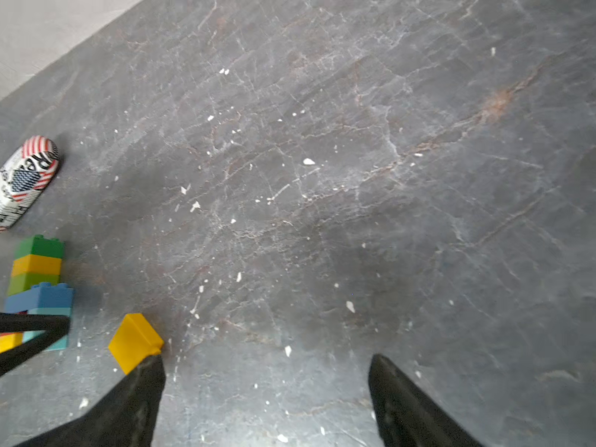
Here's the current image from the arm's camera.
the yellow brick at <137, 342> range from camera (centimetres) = 21
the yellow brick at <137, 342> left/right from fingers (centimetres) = left by 11
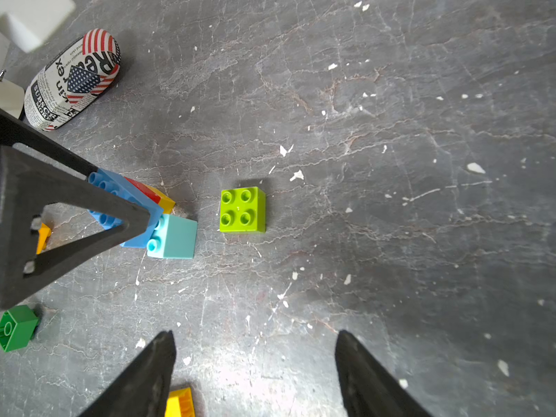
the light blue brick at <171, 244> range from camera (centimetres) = 18
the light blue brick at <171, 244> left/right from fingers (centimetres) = left by 7
